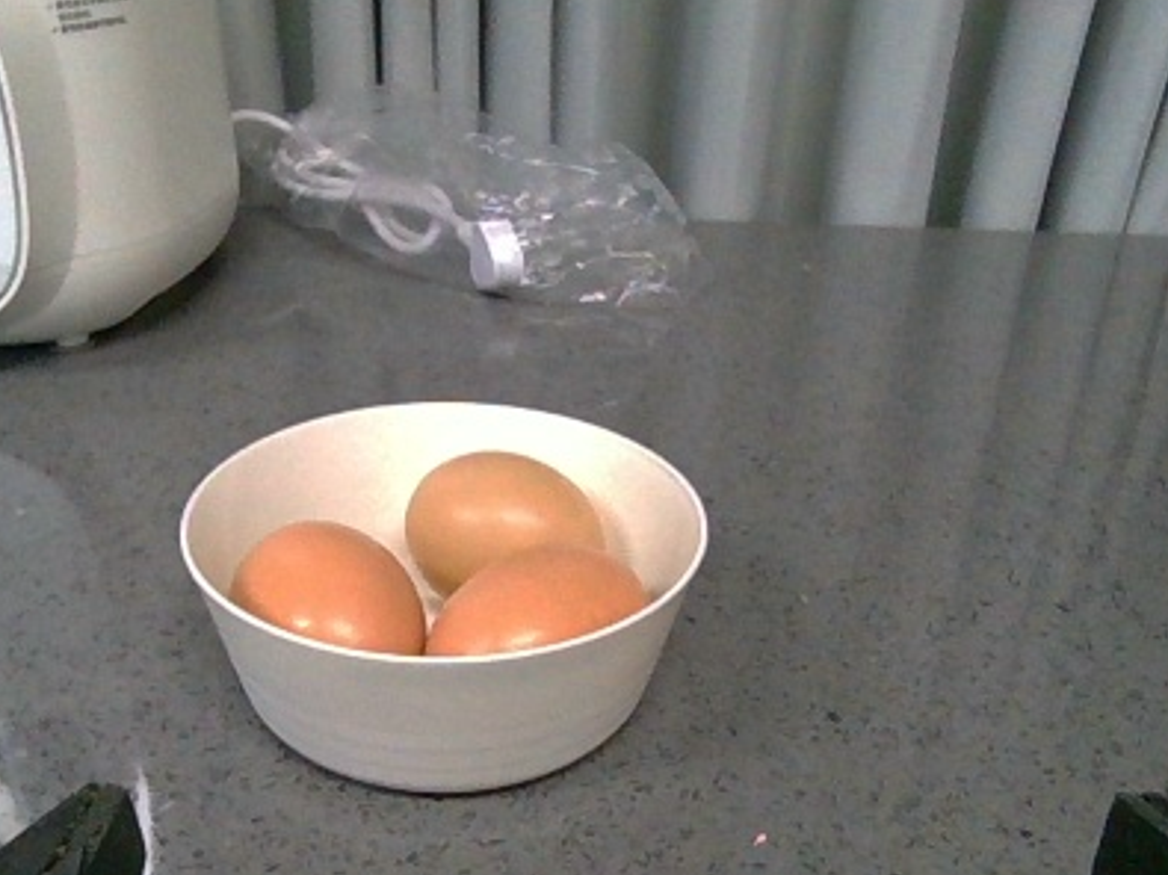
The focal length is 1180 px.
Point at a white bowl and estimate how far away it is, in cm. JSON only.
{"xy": [403, 722], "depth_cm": 23.3}
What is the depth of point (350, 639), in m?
0.244
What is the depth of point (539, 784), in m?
0.259
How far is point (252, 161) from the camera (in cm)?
66.0
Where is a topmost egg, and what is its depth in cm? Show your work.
Position in the image: (483, 506)
Endpoints: (406, 540), (578, 487)
Span in pixels = sqrt((578 - 406)**2 + (540 - 487)**2) = 180 px
True span ~ 4.6 cm
Depth = focal length * true span / span in pixels = 1180 * 4.6 / 180 = 30.2 cm
